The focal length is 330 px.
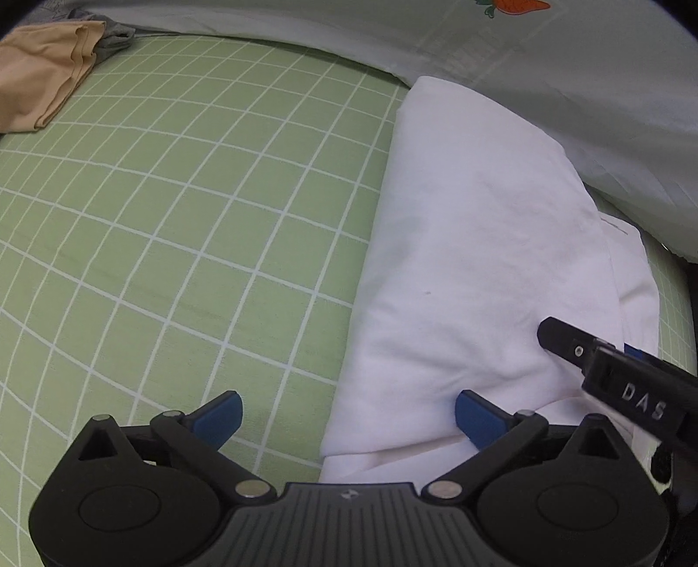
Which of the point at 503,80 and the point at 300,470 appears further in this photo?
the point at 503,80

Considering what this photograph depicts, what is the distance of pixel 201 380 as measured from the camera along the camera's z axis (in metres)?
0.150

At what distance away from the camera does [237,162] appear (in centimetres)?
20.5

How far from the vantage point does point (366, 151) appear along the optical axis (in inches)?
9.03

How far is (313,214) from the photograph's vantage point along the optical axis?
0.658 ft

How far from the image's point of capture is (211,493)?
0.183 ft

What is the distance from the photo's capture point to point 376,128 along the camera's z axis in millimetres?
241

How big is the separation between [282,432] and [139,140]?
244 mm

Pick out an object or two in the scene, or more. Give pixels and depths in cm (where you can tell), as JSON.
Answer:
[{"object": "tan garment", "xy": [39, 83]}, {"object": "white garment", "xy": [484, 261]}, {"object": "green checked sheet", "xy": [175, 218], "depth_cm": 18.1}]

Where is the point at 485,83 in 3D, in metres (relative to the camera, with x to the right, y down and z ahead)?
(0.168, -0.272, 0.286)

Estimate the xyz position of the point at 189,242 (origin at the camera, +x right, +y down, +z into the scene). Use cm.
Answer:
(-9.2, -4.3, 17.7)

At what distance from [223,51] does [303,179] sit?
0.741 ft

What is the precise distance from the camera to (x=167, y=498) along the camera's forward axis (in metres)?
0.051

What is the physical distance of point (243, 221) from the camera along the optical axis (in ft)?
0.624

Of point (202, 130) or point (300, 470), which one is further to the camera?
point (202, 130)

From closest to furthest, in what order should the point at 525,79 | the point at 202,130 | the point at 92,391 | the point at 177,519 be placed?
the point at 177,519
the point at 92,391
the point at 202,130
the point at 525,79

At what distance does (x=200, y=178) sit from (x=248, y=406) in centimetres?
15.5

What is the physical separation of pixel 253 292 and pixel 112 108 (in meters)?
0.253
